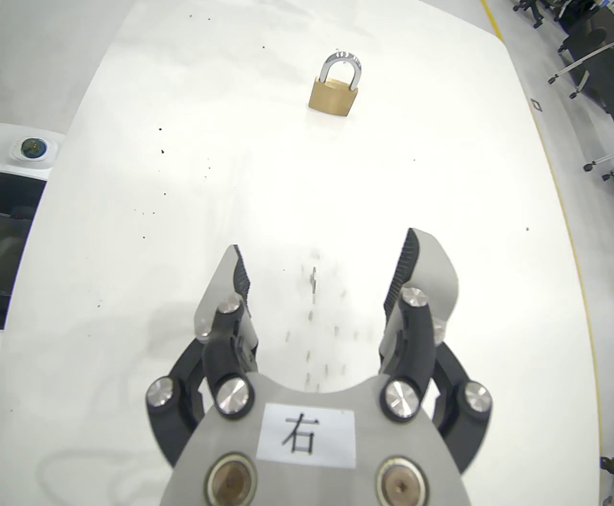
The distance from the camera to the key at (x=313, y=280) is 18.3 cm.
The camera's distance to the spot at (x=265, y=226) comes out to 18.7 cm.
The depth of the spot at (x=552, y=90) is 211.9 cm.
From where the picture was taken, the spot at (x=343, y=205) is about 20.9 cm away.
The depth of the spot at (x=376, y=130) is 24.5 cm.
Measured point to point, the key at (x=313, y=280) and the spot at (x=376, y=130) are 17.5 cm apart.
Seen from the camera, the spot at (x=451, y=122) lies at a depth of 27.9 cm.
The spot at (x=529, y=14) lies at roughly 268.6 cm from the camera.
